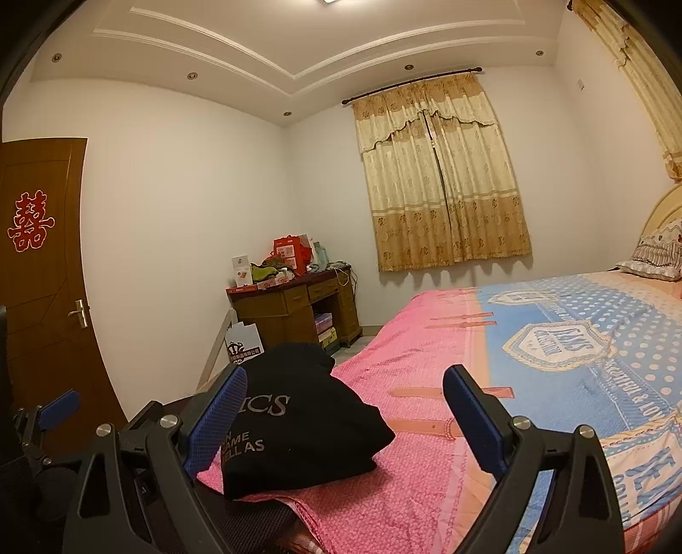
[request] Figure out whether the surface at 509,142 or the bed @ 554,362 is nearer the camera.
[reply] Going with the bed @ 554,362.
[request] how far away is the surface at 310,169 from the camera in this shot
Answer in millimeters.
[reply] 2721 mm.
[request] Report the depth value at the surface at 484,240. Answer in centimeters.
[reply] It's roughly 211.2 cm from the lens.
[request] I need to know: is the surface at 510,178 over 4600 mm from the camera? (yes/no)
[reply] No
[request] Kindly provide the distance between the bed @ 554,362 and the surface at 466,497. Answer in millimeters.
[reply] Around 428 mm.
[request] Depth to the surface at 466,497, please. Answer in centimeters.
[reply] Its depth is about 22.1 cm.
